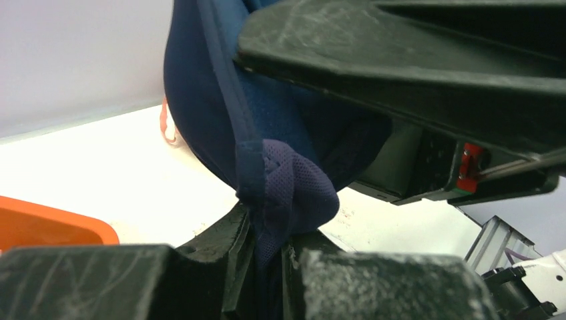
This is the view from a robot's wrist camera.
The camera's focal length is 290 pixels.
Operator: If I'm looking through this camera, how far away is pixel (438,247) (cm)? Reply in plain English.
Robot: Along the camera's viewing axis, pixel (438,247) is 59 cm out.
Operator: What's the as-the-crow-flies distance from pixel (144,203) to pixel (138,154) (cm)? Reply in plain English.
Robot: A string stretched from pixel (144,203) to pixel (138,154) would measure 12 cm.
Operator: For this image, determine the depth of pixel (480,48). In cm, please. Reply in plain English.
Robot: The distance from the camera to pixel (480,48) is 7 cm.
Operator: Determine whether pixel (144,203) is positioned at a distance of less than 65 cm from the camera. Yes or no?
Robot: yes
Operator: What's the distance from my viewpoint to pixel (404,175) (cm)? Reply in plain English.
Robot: The z-distance from the camera to pixel (404,175) is 14 cm.
